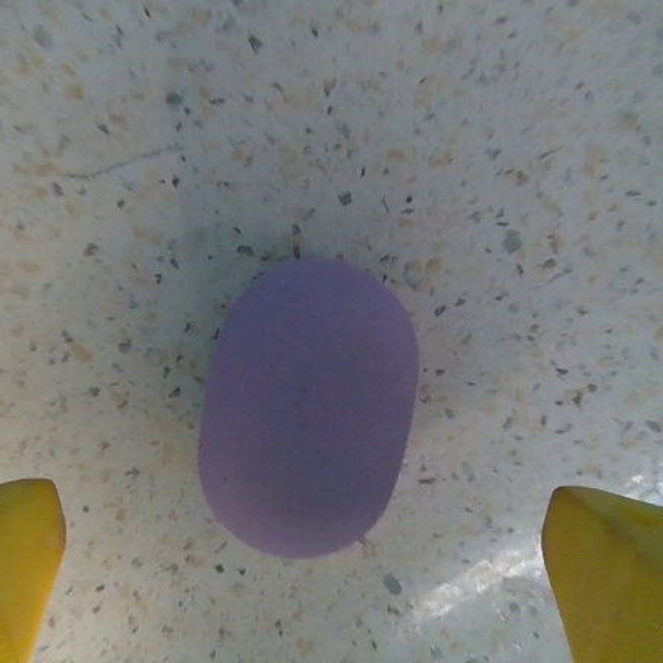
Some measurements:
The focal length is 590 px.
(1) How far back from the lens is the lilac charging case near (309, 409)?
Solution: about 0.112 m
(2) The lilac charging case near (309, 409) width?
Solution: about 0.041 m
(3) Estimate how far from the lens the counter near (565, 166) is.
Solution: about 0.132 m
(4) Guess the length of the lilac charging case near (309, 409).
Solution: about 0.059 m
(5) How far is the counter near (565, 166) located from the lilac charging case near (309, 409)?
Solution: about 0.080 m
